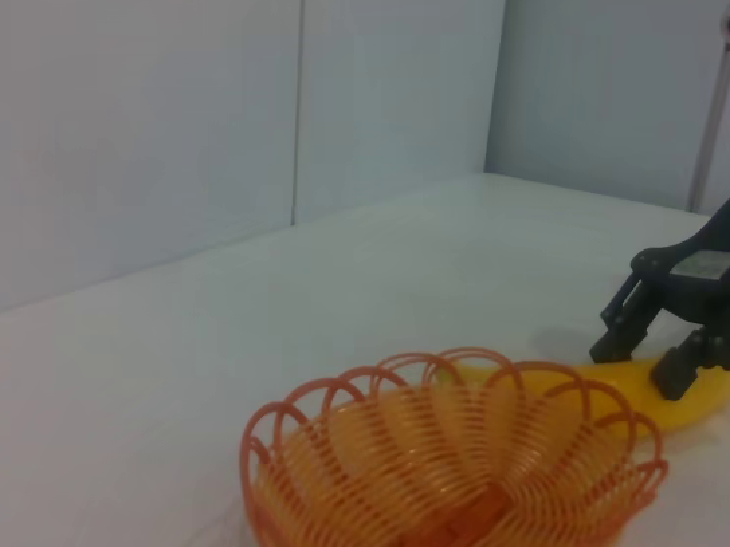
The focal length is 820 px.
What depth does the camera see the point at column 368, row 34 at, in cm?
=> 73.0 cm
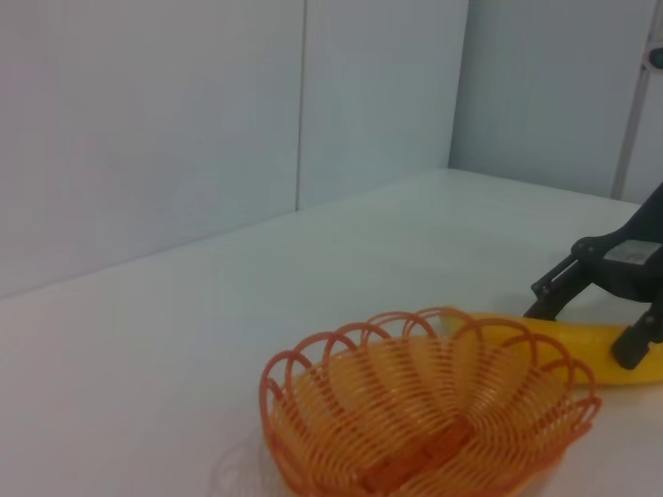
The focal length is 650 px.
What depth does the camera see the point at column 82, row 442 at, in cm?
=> 31.9 cm
